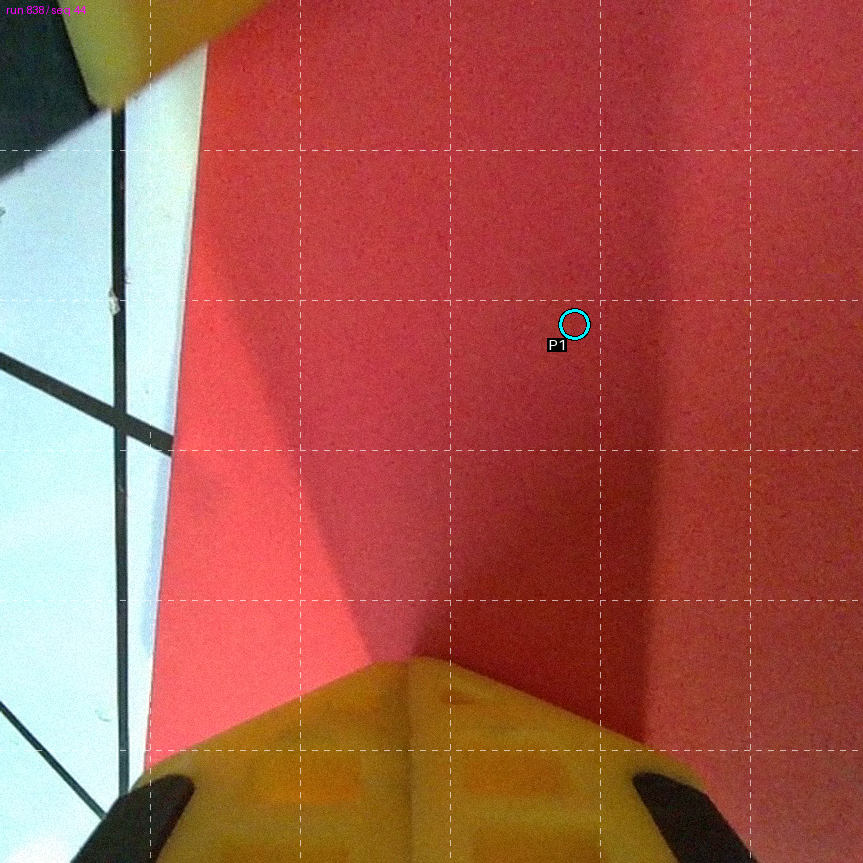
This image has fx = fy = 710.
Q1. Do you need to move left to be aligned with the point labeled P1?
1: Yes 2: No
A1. 2: No

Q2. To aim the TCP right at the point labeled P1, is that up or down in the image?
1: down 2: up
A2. 2: up

